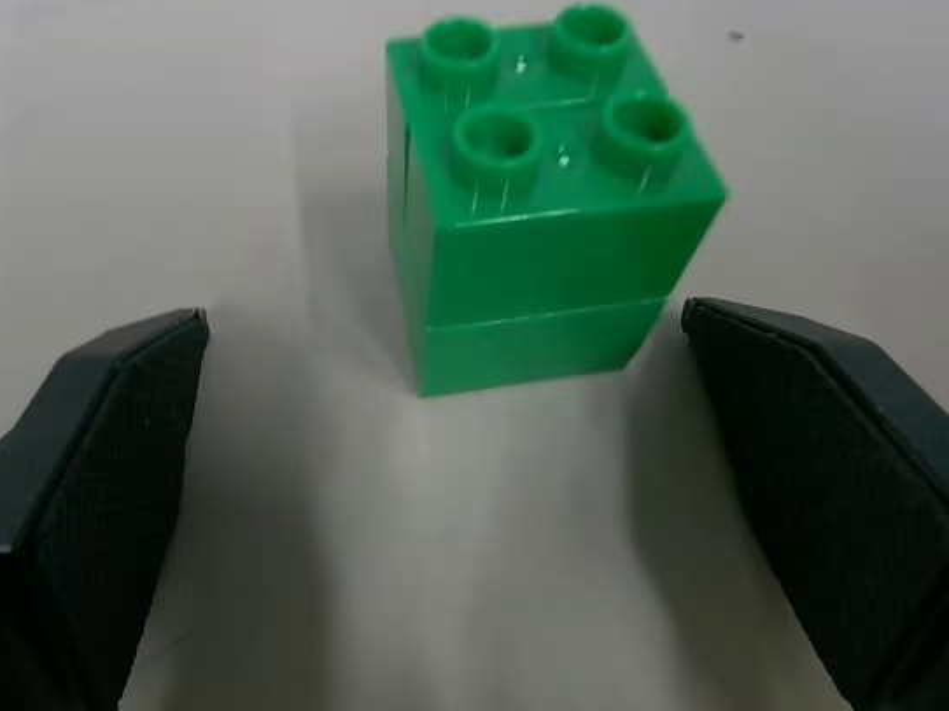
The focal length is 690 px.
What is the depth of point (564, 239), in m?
0.074
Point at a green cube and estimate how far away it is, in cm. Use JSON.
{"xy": [557, 193], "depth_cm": 7.2}
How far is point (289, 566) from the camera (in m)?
0.087
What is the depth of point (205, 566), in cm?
8.6
